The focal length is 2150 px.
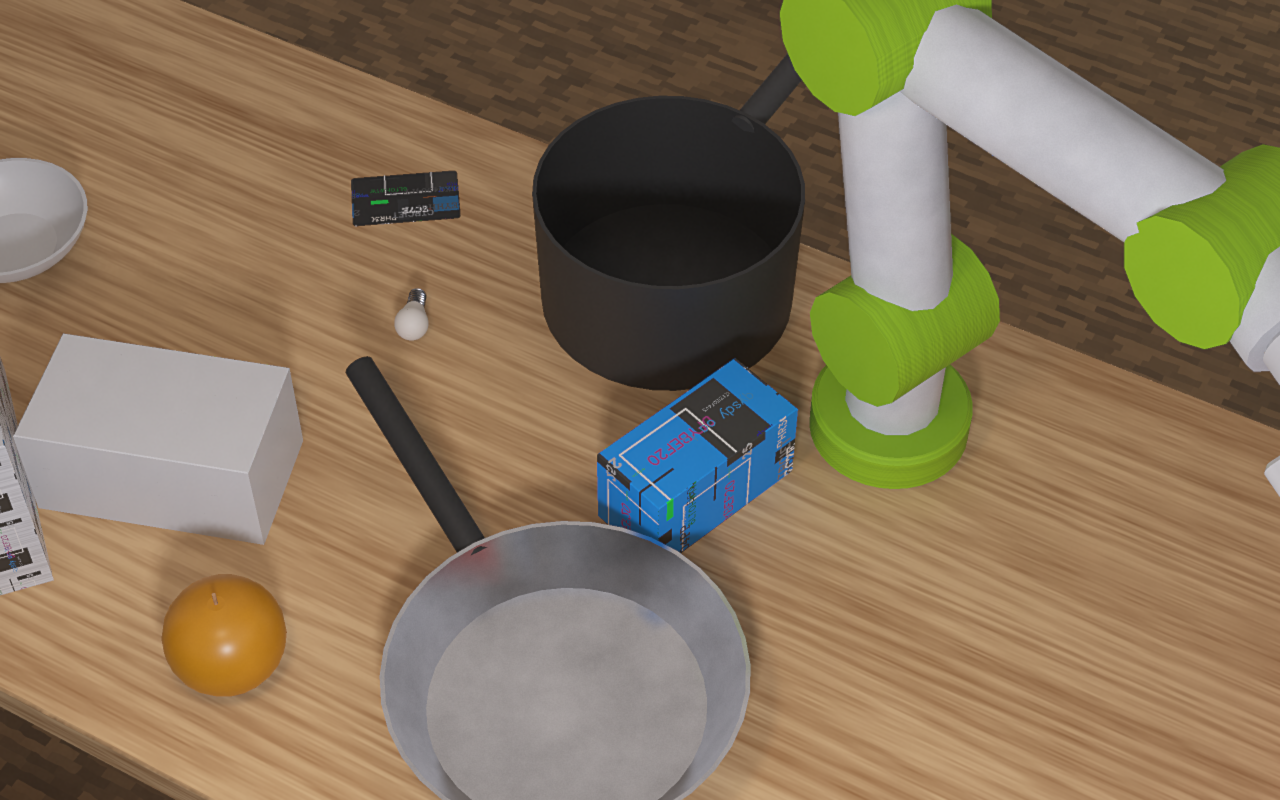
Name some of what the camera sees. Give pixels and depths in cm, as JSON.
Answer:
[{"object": "pot", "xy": [670, 228], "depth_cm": 170.2}, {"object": "pan", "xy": [554, 653], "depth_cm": 144.9}]

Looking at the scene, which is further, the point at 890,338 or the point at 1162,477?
the point at 1162,477

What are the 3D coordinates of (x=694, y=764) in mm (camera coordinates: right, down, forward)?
(35, 235, 1386)

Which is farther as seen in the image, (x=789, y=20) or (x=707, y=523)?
(x=707, y=523)

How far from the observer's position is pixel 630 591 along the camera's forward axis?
1.475 meters

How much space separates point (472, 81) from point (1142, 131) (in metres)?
1.831

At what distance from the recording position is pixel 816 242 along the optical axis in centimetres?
281.2

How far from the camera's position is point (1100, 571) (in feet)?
4.915

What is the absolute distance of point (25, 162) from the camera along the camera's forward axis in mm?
1704

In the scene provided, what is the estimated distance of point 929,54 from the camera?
1.291 metres

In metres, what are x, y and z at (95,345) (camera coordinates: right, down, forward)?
(-0.384, -0.038, 1.518)

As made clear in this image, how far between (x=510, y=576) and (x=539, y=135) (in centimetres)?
154.5

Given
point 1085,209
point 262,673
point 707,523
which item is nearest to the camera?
point 1085,209

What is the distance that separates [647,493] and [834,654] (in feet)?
0.548

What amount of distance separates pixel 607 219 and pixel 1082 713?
552 millimetres

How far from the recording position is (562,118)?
2.961 metres

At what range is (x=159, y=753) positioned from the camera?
1.404m

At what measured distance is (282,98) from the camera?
180.3 centimetres
